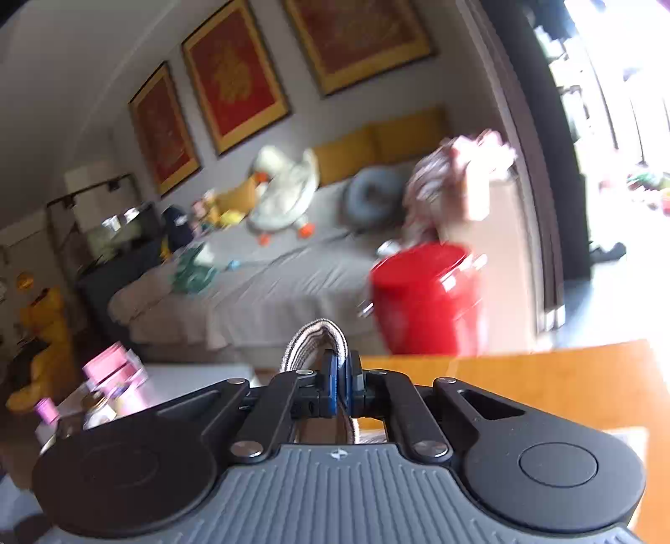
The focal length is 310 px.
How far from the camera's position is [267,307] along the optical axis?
1220 millimetres

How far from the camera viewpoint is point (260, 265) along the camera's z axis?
67.80 inches

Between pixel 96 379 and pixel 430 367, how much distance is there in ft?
3.68

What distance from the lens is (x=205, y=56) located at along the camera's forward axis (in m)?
1.68

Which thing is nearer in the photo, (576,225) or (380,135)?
(576,225)

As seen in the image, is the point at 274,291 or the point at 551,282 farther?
the point at 274,291

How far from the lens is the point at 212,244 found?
211.4cm

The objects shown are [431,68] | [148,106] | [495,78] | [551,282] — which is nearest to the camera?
[495,78]

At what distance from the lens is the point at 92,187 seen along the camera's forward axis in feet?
7.06

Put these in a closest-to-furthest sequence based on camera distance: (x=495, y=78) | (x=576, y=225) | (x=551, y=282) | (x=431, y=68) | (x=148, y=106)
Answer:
(x=495, y=78) → (x=551, y=282) → (x=576, y=225) → (x=431, y=68) → (x=148, y=106)

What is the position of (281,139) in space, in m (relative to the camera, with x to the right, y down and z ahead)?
(-0.357, -0.899, 1.779)

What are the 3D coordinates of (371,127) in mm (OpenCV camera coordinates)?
(170, -827, 1506)

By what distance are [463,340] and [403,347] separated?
0.13 meters

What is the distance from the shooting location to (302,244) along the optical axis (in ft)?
5.65

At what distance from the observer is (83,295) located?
6.316 ft

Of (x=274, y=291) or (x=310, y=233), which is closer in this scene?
(x=274, y=291)

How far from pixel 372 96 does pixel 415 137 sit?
1.114 feet

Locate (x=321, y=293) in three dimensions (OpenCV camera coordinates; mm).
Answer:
(-61, 34, 1077)

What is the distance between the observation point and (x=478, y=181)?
2.310 ft

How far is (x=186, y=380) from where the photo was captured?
83.4cm

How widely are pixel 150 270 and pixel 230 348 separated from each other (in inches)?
59.07

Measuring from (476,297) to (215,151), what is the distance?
209.8cm

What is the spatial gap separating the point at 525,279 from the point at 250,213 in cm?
158.0
